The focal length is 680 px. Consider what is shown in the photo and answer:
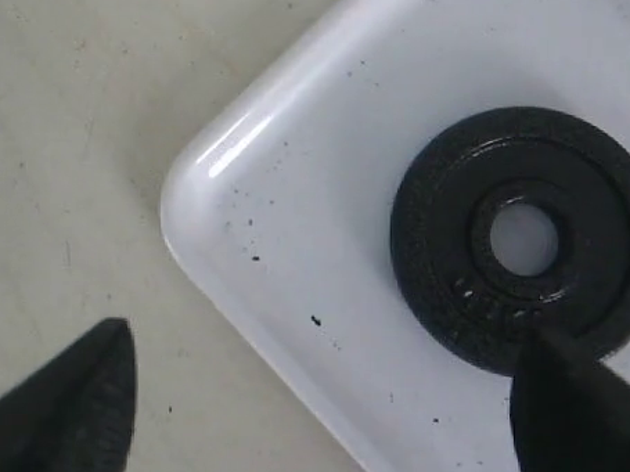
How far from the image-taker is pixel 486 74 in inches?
9.74

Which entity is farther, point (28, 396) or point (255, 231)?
point (255, 231)

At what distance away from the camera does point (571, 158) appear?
0.758ft

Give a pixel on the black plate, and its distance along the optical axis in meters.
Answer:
(528, 240), 0.241 meters

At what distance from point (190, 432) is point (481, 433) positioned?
0.100 metres

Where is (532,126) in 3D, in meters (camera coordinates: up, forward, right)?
(0.038, 0.232, 0.075)

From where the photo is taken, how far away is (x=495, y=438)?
0.783ft

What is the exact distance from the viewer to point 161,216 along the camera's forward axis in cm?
24.5

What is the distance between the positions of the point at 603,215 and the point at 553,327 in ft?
0.136

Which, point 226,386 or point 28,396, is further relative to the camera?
point 226,386

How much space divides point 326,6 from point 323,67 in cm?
2.6

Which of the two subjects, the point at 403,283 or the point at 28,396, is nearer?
the point at 28,396

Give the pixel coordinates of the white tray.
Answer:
(312, 201)

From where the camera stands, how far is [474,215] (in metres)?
0.230

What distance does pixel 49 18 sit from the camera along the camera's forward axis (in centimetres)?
26.0

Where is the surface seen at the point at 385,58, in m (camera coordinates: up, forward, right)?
(0.066, 0.250, 0.026)

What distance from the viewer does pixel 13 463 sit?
0.078 meters

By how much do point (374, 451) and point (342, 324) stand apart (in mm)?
43

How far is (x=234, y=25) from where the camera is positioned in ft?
0.841
